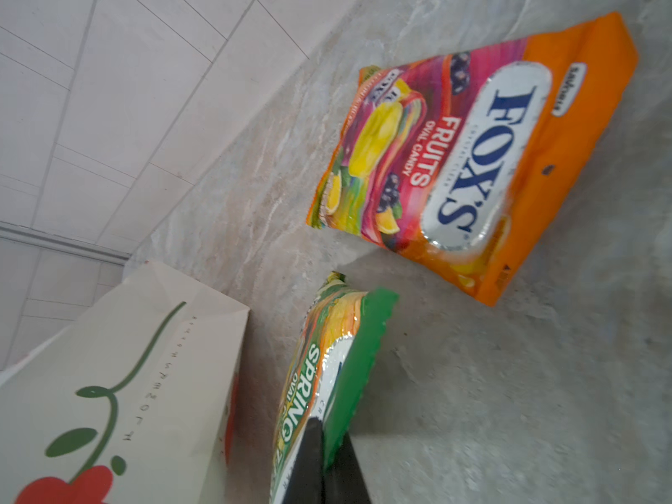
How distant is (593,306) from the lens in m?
0.13

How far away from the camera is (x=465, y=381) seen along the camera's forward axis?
0.16 metres

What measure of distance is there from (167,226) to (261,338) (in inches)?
16.46

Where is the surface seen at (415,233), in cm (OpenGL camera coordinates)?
(4.6, 0.9, -16.7)

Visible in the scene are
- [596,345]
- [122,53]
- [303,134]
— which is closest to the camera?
[596,345]

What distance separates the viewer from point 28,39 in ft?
1.12

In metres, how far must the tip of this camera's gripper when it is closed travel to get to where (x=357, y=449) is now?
0.12

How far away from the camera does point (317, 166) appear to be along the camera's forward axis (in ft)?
0.97

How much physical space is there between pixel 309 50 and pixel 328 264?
29.6 cm

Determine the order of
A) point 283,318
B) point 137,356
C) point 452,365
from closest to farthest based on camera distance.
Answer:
1. point 452,365
2. point 137,356
3. point 283,318

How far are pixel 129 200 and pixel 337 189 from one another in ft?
1.93

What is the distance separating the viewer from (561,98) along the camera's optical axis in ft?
0.47

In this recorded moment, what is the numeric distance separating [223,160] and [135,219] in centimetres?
35.3

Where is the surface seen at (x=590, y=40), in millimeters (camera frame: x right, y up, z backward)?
(118, 92, -144)

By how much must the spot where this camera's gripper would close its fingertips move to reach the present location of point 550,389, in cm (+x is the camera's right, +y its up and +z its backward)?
(10.6, -0.4, -4.3)

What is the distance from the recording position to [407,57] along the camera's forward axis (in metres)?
0.25

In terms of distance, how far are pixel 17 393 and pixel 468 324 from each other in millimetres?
253

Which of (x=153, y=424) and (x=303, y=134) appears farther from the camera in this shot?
(x=303, y=134)

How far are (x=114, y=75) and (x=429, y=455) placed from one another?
1.763ft

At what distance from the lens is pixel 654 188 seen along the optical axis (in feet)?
0.43

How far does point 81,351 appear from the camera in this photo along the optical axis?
17.6 centimetres

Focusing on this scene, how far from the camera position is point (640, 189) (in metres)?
0.14

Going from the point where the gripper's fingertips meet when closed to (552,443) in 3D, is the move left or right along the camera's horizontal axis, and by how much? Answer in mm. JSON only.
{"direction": "right", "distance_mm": 103}

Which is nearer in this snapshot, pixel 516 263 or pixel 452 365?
pixel 516 263

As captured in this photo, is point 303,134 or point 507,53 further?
point 303,134

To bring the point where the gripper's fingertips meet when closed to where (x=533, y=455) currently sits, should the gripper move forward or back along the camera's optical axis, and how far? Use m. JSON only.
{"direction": "forward", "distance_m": 0.040}

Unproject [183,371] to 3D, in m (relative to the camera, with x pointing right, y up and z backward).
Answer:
(-0.116, -0.085, -0.206)
